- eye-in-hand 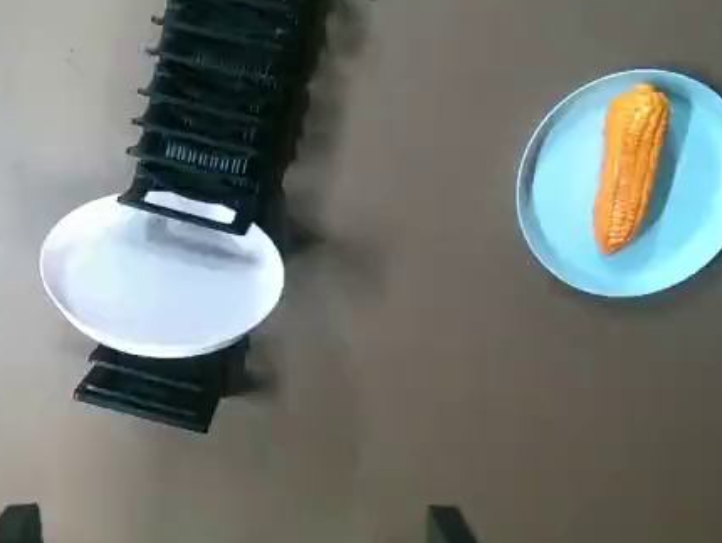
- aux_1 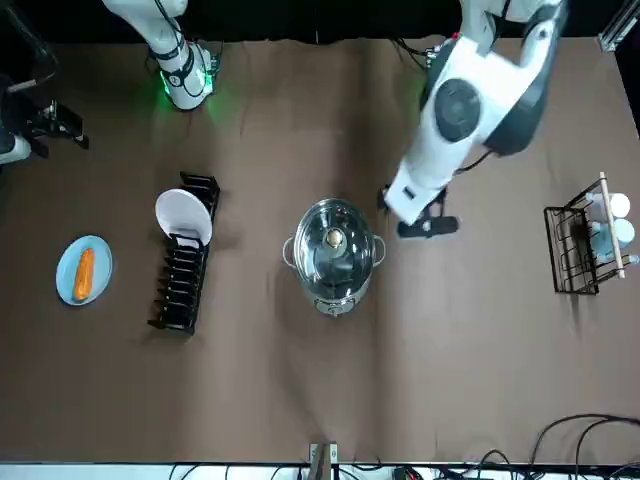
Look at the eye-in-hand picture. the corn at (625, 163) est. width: 4.0 centimetres
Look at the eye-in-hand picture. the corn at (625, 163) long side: 12.8 centimetres
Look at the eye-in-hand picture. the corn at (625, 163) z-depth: 50.5 centimetres
